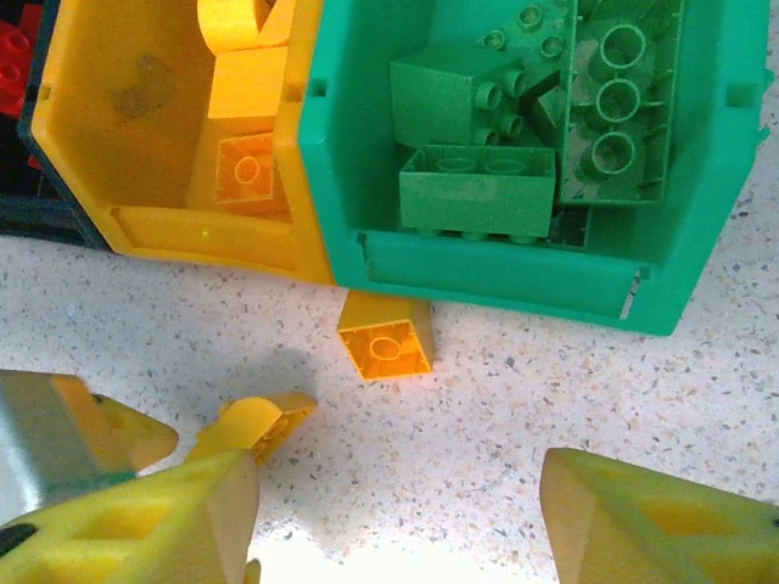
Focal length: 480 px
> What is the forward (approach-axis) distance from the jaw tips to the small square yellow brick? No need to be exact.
Close to 4 inches.
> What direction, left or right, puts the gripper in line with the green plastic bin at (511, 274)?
The green plastic bin at (511, 274)? right.
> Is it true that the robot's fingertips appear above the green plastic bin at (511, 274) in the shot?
No.
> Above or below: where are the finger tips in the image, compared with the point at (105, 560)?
The finger tips appear above the point at (105, 560) in the image.
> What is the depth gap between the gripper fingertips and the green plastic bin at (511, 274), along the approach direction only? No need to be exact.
3 inches from the fingertips.
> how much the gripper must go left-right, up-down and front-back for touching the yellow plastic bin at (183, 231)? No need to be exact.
4 inches left, 0 inches up and 5 inches forward, relative to the hand.
